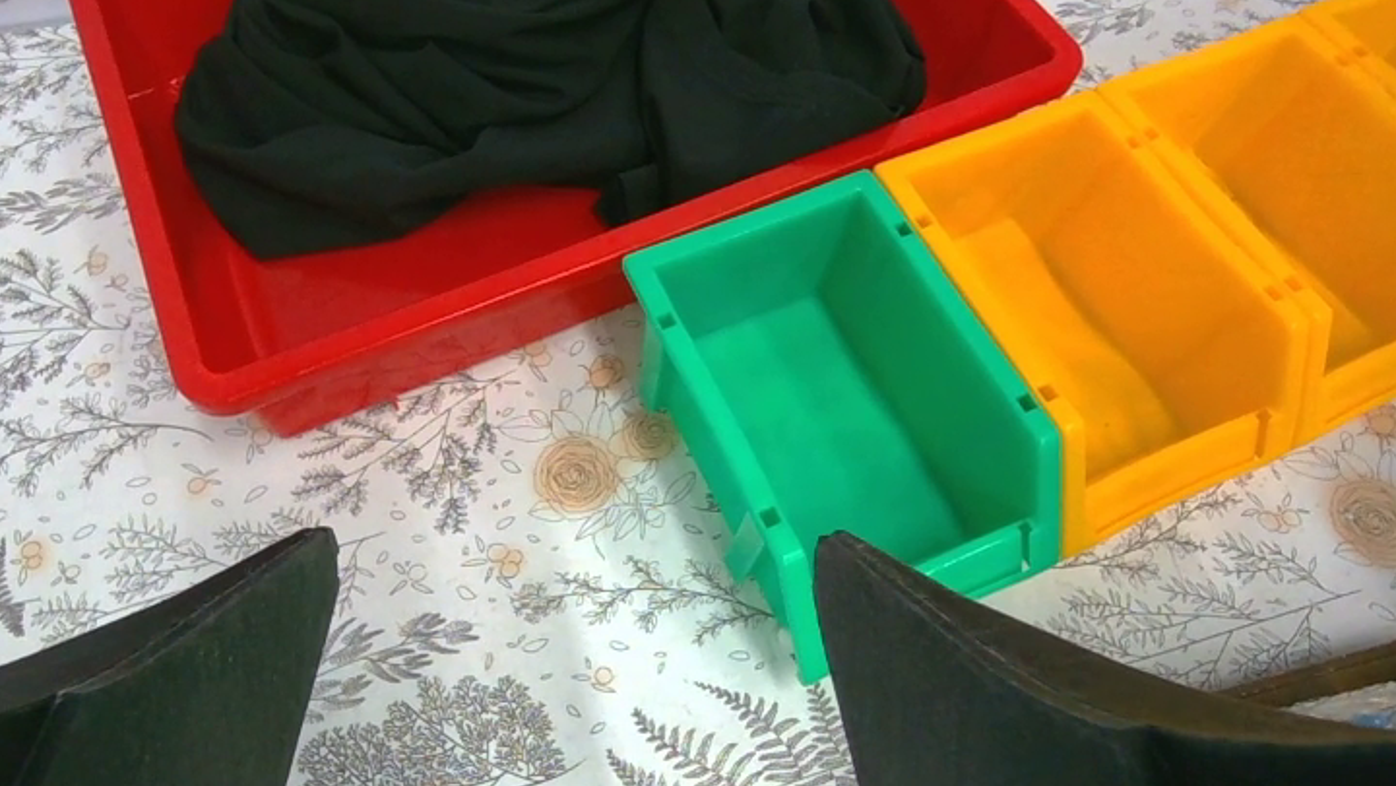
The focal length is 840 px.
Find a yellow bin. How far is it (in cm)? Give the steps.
Pixel: (1158, 336)
Endpoints: (1036, 110), (1218, 479)
Size in the image = sqrt((1218 - 1036)^2 + (479 - 110)^2) = 411 px
Actual size ≈ 17.9 cm
Distance from the camera = focal length * actual size / size in the image = 840 * 17.9 / 411 = 36.6 cm
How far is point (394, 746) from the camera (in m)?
0.343
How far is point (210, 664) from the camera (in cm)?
10.0
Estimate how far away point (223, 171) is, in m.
0.415
